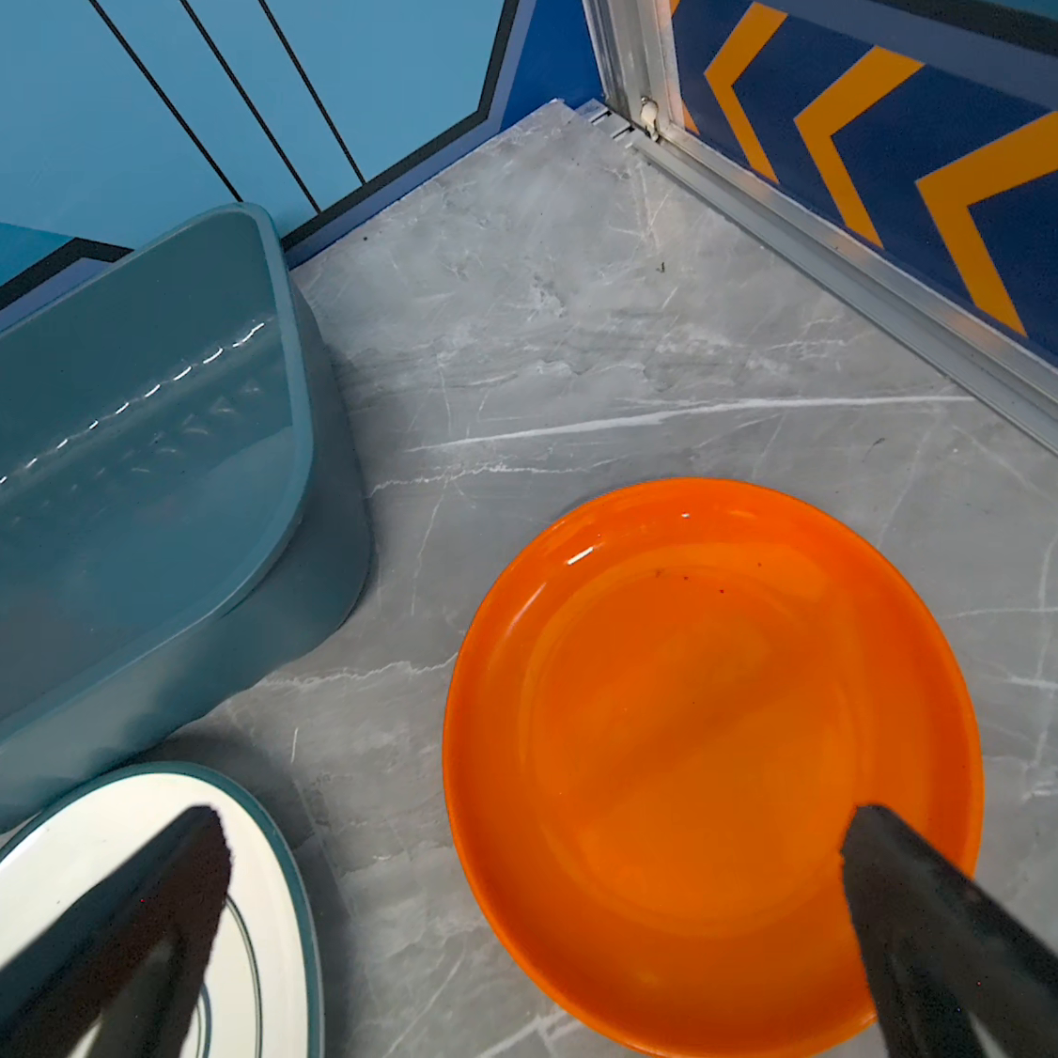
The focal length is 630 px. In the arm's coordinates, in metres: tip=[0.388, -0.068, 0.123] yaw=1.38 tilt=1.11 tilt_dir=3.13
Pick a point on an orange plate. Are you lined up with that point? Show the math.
Orange plate: at (706, 679)
Going straight down, the gripper lands at: (651, 891)
Offset right in the image ≈ 0.024 m
Offset up in the image ≈ 0.053 m
Image right, in the arm's axes = (cos(yaw), sin(yaw)) = (cos(1.38), sin(1.38)) = (0.190, 0.982)
Image up, in the arm's axes = (-sin(yaw), cos(yaw)) = (-0.982, 0.190)
Move = offset right × image right + offset up × image up = 0.024 × (0.190, 0.982) + 0.053 × (-0.982, 0.190) = (-0.047, 0.034) m
Goal = tip + move = (0.388, -0.068) + (-0.047, 0.034) = (0.341, -0.034) m
Distance to move = √((-0.047)² + 0.034²) = 0.058 m
Lined up (within 0.02 m)? 0.058 ≥ 0.02, so no
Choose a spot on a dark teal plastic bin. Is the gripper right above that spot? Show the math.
Dark teal plastic bin: at (79, 535)
Going straight down, the gripper lands at: (651, 891)
Offset right in the image ≈ -0.292 m
Offset up in the image ≈ 0.163 m
Image right, in the arm's axes = (cos(yaw), sin(yaw)) = (cos(1.38), sin(1.38)) = (0.190, 0.982)
Image up, in the arm's axes = (-sin(yaw), cos(yaw)) = (-0.982, 0.190)
Move = offset right × image right + offset up × image up = -0.292 × (0.190, 0.982) + 0.163 × (-0.982, 0.190) = (-0.216, -0.256) m
Goal = tip + move = (0.388, -0.068) + (-0.216, -0.256) = (0.172, -0.324) m
Distance to move = √((-0.216)² + (-0.256)²) = 0.335 m
Lined up (within 0.02 m)? 0.335 ≥ 0.02, so no
